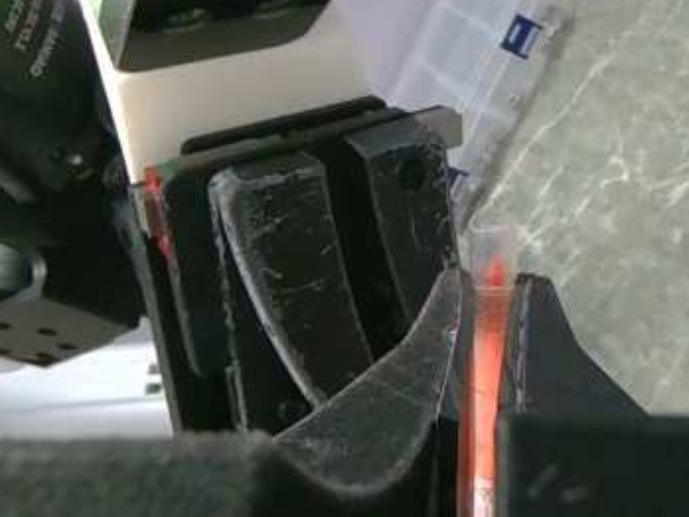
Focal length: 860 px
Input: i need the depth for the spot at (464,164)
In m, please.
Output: 0.620 meters
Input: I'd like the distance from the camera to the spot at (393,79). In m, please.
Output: 0.729 meters
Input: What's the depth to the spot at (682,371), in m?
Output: 0.412 meters
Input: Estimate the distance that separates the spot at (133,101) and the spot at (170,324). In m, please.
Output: 0.052 meters
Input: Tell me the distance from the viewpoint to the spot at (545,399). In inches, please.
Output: 3.5 inches
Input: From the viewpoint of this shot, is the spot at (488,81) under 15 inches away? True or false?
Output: false
